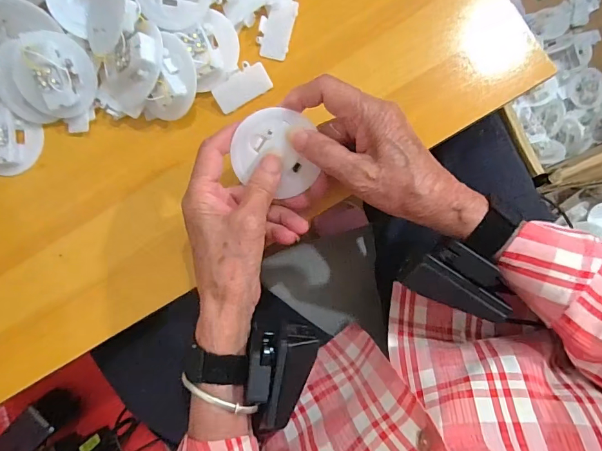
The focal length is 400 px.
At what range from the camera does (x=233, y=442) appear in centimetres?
26.0

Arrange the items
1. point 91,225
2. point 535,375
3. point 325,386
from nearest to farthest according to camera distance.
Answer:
1. point 535,375
2. point 325,386
3. point 91,225

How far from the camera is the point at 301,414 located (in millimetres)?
315

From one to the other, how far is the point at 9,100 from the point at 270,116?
0.25 metres

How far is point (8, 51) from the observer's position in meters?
0.34

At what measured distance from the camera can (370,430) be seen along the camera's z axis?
257 mm

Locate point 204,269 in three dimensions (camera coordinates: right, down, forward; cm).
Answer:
(-6.3, 2.9, 26.2)

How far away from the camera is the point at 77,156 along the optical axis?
36.0 centimetres

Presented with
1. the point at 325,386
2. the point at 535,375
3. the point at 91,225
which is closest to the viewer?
the point at 535,375

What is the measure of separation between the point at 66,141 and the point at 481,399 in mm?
387

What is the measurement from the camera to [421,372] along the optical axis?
26.9 centimetres

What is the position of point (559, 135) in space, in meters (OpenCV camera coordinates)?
(0.452, -0.157, 0.699)

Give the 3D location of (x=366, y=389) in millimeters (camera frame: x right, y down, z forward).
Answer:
(48, 121, 293)

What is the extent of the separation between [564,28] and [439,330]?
0.72 meters

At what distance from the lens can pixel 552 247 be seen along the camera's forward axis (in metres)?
0.24

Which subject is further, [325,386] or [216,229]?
[325,386]

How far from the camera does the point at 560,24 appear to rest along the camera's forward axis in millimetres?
739

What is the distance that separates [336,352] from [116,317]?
0.20m

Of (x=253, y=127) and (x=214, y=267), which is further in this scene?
(x=253, y=127)

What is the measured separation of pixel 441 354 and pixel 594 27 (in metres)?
0.80

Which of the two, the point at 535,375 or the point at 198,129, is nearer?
the point at 535,375

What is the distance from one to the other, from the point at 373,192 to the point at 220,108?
160 millimetres

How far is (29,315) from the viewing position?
0.36m
